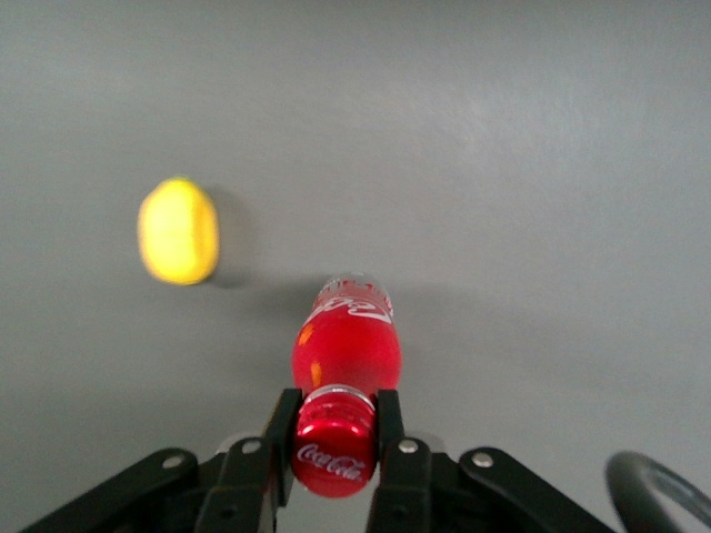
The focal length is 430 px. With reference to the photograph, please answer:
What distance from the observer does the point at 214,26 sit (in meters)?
0.342

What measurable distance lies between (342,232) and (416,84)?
134 millimetres

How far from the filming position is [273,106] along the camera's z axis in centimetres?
35.0

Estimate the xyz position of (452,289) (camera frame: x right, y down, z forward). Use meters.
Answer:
(0.079, 0.019, 0.370)

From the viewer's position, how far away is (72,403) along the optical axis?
15.94 inches

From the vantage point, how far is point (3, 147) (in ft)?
1.199

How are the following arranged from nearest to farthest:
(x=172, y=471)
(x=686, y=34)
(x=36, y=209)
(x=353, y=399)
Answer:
1. (x=172, y=471)
2. (x=353, y=399)
3. (x=686, y=34)
4. (x=36, y=209)

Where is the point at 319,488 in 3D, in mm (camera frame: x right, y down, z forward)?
(-12, 62, 120)

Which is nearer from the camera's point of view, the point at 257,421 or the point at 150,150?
the point at 150,150

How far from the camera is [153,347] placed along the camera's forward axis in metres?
0.391

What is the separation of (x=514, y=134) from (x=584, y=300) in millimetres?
154

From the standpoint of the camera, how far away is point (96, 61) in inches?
13.78

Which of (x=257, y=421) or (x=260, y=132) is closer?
(x=260, y=132)

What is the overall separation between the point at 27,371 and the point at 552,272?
19.29 inches

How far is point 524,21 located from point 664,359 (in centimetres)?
31.0

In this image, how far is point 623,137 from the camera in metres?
0.343

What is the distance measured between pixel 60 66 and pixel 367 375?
1.248ft

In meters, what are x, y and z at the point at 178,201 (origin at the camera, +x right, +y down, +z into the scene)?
(-0.139, -0.050, 0.325)

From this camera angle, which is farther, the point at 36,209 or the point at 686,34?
the point at 36,209

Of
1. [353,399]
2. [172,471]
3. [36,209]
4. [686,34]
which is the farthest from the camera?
[36,209]

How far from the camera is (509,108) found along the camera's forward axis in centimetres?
34.3

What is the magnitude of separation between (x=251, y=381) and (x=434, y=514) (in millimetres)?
325

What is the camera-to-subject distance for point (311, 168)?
0.358 metres
